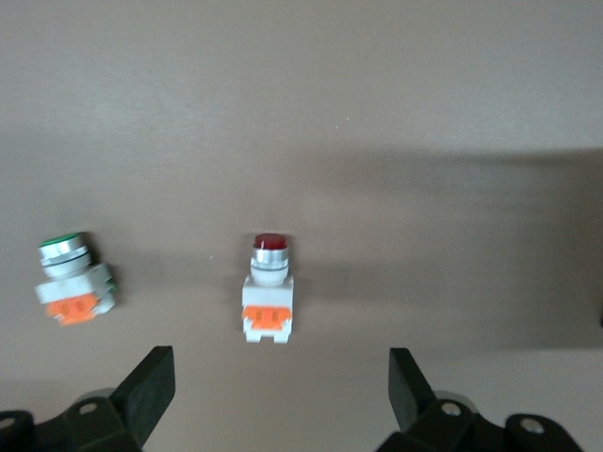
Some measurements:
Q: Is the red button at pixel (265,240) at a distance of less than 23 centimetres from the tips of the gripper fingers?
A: Yes
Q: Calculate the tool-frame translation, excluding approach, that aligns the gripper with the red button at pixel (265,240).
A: Left by 1.9 centimetres; up by 4.5 centimetres
